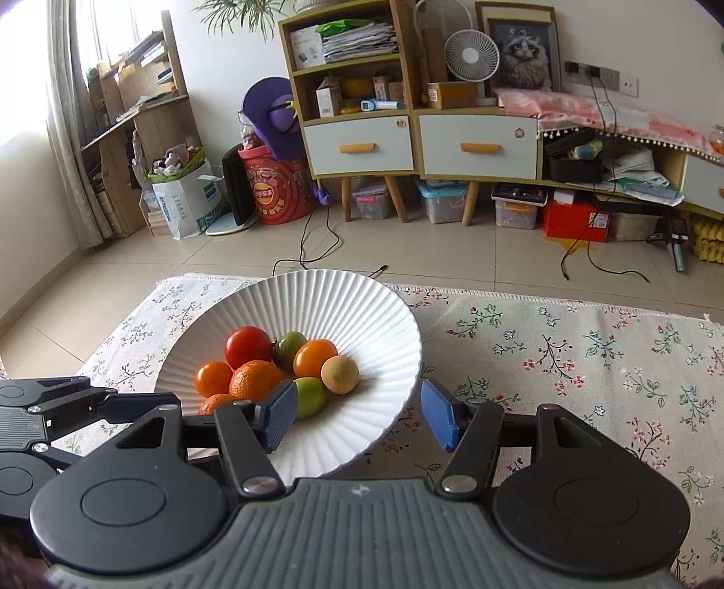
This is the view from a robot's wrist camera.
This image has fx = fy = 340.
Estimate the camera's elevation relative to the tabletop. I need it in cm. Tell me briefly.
The lens's height over the tabletop is 20.6 centimeters.
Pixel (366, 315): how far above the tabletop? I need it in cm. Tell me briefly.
Pixel (366, 315) is 3.0 centimeters above the tabletop.
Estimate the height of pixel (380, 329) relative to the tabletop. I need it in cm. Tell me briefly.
Measured up from the tabletop, pixel (380, 329) is at 3.1 centimeters.
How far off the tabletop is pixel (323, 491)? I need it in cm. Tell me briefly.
Relative to the tabletop, the height of pixel (323, 491) is 14.8 centimeters.
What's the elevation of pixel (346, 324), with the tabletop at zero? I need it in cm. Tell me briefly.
Relative to the tabletop, the height of pixel (346, 324) is 2.3 centimeters.
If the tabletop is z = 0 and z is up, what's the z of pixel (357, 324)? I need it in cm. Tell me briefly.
Relative to the tabletop, the height of pixel (357, 324) is 2.5 centimeters.
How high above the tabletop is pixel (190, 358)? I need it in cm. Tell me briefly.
Pixel (190, 358) is 3.2 centimeters above the tabletop.
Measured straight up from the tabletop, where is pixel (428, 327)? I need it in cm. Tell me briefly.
Measured up from the tabletop, pixel (428, 327) is at 0.0 centimeters.
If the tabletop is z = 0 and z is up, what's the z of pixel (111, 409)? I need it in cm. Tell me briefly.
Measured up from the tabletop, pixel (111, 409) is at 9.6 centimeters.
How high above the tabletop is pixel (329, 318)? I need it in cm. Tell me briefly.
Relative to the tabletop, the height of pixel (329, 318) is 2.2 centimeters.
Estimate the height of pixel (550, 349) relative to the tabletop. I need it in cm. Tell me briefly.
Measured up from the tabletop, pixel (550, 349) is at 0.0 centimeters.
